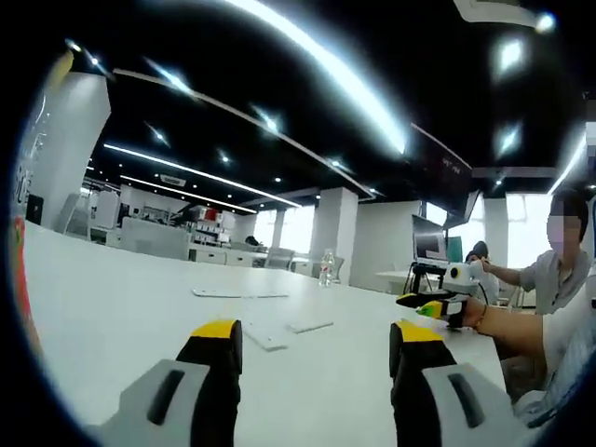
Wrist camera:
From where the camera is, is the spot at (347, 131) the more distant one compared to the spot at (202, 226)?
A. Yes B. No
B.
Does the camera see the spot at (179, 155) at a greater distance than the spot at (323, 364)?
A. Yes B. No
A.
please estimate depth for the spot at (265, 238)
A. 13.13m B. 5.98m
B.
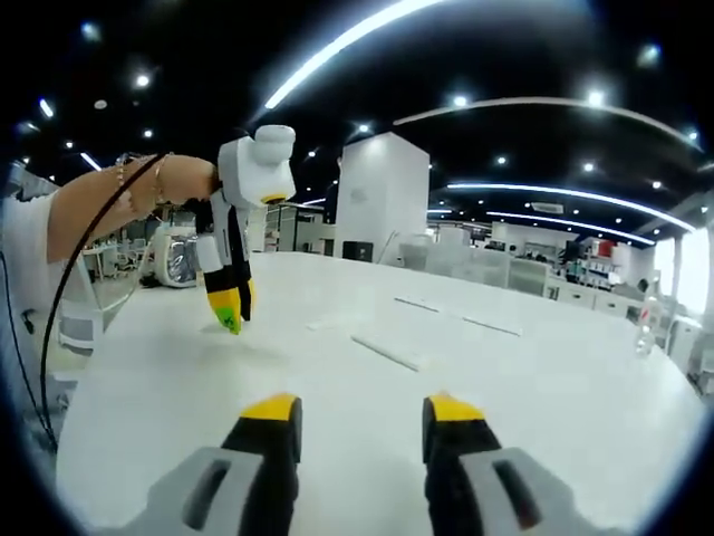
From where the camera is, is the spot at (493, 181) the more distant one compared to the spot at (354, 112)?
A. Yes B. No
A.
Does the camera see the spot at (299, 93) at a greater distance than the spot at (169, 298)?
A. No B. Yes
B.
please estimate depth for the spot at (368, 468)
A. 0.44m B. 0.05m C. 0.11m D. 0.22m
C.
